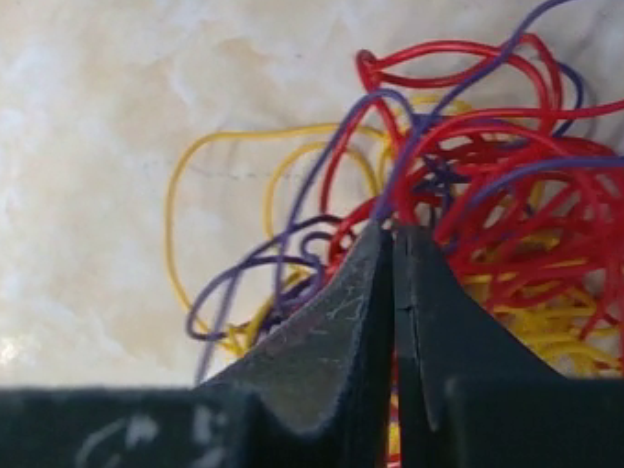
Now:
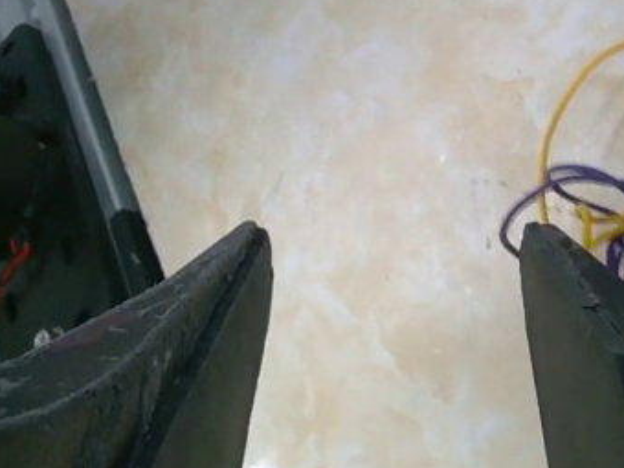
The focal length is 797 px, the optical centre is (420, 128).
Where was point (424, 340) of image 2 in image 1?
[140, 320]
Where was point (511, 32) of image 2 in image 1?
[143, 15]
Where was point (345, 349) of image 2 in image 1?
[78, 348]
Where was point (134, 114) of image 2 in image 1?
out of view
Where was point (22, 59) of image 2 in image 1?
out of view
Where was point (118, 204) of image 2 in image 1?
out of view
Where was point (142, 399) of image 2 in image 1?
on the gripper
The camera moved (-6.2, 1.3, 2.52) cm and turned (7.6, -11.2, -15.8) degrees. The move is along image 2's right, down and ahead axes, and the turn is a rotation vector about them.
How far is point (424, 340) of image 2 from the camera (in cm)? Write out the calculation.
In image 1: (140, 320)
Lens distortion: small
Corrected for the turn = (140, 320) rotated by (-7.6, 11.2, 15.8) degrees = (243, 359)
Shift in x = 243 − 424 = -181 px
Pixels from centre = 243 − 420 = -177 px
Depth = (focal length × move right − pixels from centre × move ahead) / shift = (797 × (-6.2) − (-177) × 2.52) / (-181) = (-4941.4 − (-446.04)) / (-181) = -4495.36 / (-181) = 24.8 cm
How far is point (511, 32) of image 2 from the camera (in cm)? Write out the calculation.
In image 1: (143, 15)
Lens distortion: small
Corrected for the turn = (143, 15) rotated by (-7.6, 11.2, 15.8) degrees = (334, 77)
Shift in x = 334 − 511 = -177 px
Pixels from centre = 334 − 420 = -86 px
Depth = (focal length × move right − pixels from centre × move ahead) / shift = (797 × (-6.2) − (-86) × 2.52) / (-177) = (-4941.4 − (-216.72)) / (-177) = -4724.68 / (-177) = 26.7 cm
